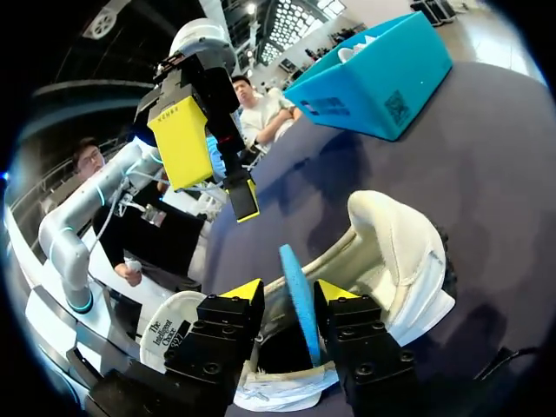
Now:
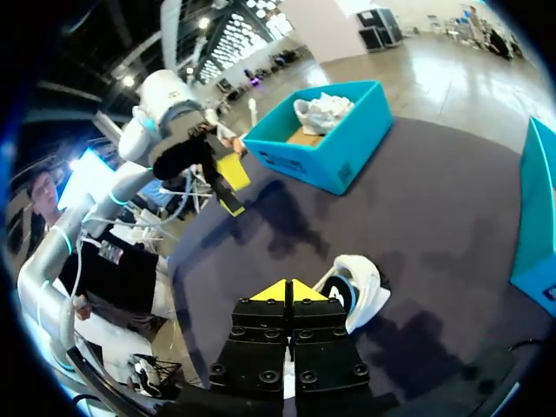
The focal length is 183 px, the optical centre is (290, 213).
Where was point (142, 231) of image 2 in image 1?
[206, 202]
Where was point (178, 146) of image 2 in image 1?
moved
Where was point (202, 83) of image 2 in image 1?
[265, 65]
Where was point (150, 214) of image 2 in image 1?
[215, 186]
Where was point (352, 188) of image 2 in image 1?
[408, 133]
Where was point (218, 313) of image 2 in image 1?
[233, 282]
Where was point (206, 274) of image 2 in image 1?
[236, 238]
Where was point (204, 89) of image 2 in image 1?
[267, 70]
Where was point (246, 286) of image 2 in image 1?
[265, 254]
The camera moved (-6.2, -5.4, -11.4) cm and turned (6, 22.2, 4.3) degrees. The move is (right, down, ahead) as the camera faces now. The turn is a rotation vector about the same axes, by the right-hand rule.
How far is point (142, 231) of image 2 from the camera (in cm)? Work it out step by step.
Same point in image 1: (206, 202)
Lens distortion: too large to triangulate
Depth ~ 329.8 cm
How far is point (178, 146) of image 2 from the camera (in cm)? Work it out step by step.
Same point in image 1: it moved, so can't triangulate
Depth ~ 20.6 cm
